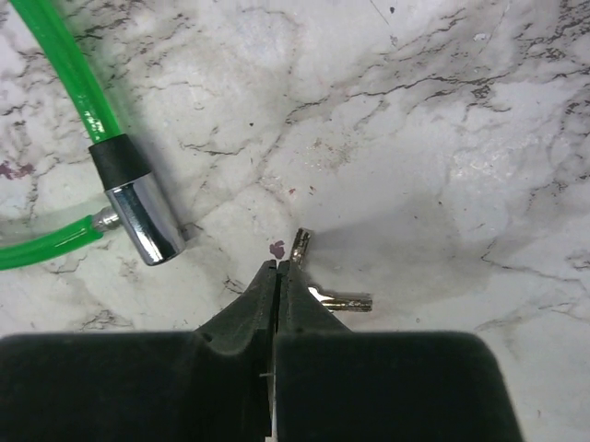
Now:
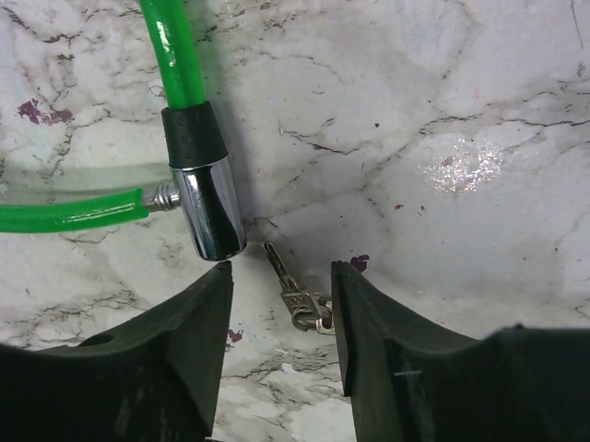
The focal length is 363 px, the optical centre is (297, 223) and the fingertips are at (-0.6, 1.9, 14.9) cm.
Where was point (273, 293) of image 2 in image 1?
[218, 290]
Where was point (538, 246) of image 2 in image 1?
[423, 203]
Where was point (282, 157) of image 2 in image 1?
[189, 168]
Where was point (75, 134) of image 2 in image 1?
[39, 182]
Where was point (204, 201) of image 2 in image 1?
[135, 214]
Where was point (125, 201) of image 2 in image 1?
[79, 227]
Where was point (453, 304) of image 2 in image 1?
[370, 274]
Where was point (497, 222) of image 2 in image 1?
[378, 187]
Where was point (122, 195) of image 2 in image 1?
[76, 223]
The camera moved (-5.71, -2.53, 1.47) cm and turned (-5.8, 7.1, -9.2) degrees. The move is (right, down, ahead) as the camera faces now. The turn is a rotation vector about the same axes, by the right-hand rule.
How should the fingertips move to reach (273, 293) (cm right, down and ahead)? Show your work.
Match in image 1: (218, 290)
Lens distortion: small
Corrected for the turn = (218, 290) rotated by (5.8, -7.1, 9.2) degrees = (164, 237)
Shift in x = 164 - 273 = -109 px
Pixels from centre = 164 - 297 = -133 px
Depth = (focal length * move right - pixels from centre * move ahead) / shift = (363 * (-5.71) - (-133) * 1.47) / (-109) = (-2072.73 - (-195.51)) / (-109) = -1877.22 / (-109) = 17.2 cm
Right of the camera = (x - centre x) * depth / focal length = (273 - 297) * 17.2 / 363 = -1.1 cm
Down from the camera = (y - centre y) * depth / focal length = (293 - 223) * 17.2 / 363 = 3.3 cm
Offset = (right, down, depth) - fingertips = (-1.1, 3.3, 17.2) - (-0.6, 1.9, 14.9) = (-0.5, 1.4, 2.3) cm
Would closing now pinch that exact spot? no
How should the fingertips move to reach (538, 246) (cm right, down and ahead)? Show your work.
Match in image 1: (423, 203)
Lens distortion: small
Corrected for the turn = (423, 203) rotated by (5.8, -7.1, 9.2) degrees = (380, 184)
Shift in x = 380 - 538 = -158 px
Pixels from centre = 380 - 297 = 83 px
Depth = (focal length * move right - pixels from centre * move ahead) / shift = (363 * (-5.71) - 83 * 1.47) / (-158) = (-2072.73 - 122.01) / (-158) = -2194.74 / (-158) = 13.9 cm
Right of the camera ~ 9.4 cm
Down from the camera ~ 0.9 cm
Offset = (right, down, depth) - fingertips = (9.4, 0.9, 13.9) - (-0.6, 1.9, 14.9) = (10.0, -1.0, -1.0) cm
Would closing now pinch that exact spot? no
